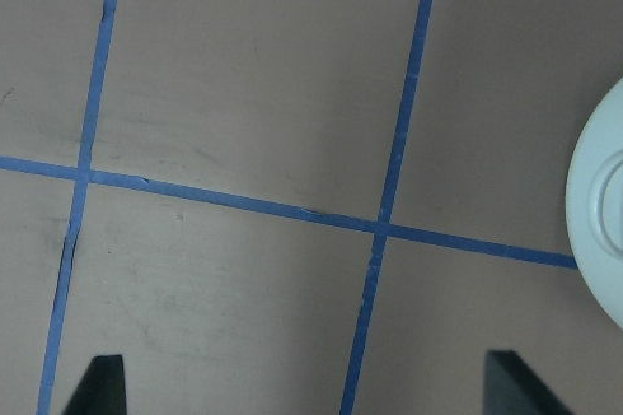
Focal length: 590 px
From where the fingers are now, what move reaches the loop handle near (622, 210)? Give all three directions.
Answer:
Right by 20.3 cm, then up by 0.5 cm, then forward by 18.4 cm.
